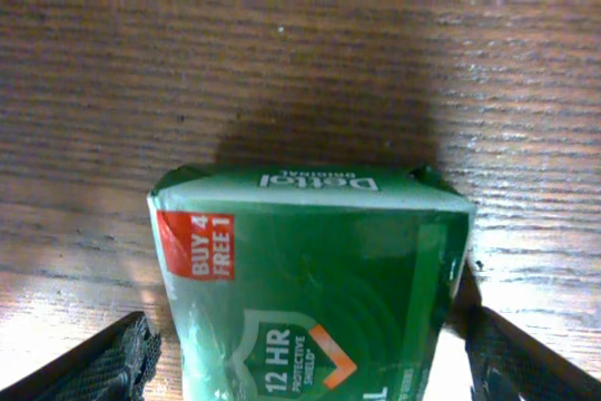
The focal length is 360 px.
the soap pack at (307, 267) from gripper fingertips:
4.3 centimetres
